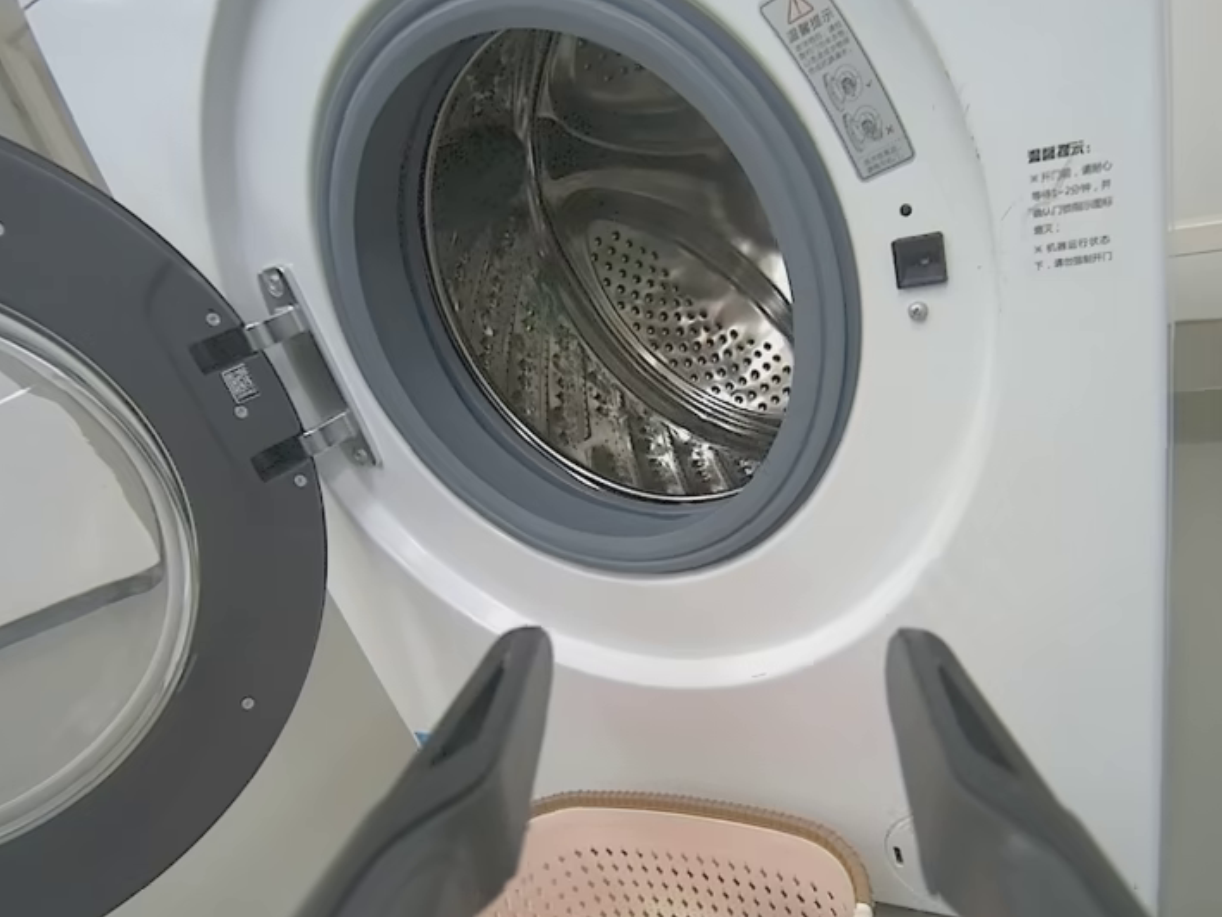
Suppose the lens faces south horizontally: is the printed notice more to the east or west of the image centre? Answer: west
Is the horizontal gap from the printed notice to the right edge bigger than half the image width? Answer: no
